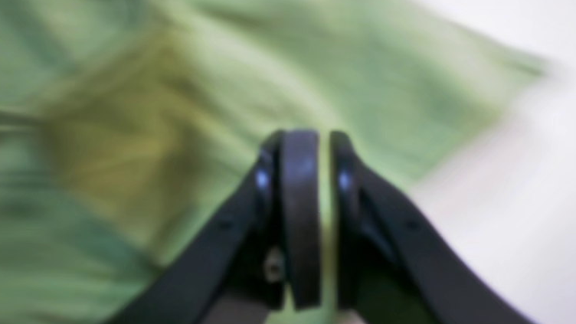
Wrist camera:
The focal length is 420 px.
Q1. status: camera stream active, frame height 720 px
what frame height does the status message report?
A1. it reports a frame height of 720 px.

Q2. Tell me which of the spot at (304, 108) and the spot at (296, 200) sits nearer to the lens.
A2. spot at (296, 200)

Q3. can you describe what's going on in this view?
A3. a blurry close view shows a dark gripper pointing in from the bottom. beyond it there's a large greenish sheet-like thing with a brownish patch on the left, lying on a pale surface.

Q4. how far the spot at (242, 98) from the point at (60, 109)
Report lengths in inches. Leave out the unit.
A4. 2.5

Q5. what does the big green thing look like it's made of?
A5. it looks like some kind of soft fabric.

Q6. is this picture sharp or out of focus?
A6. very out of focus

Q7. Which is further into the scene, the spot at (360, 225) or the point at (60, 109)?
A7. point at (60, 109)

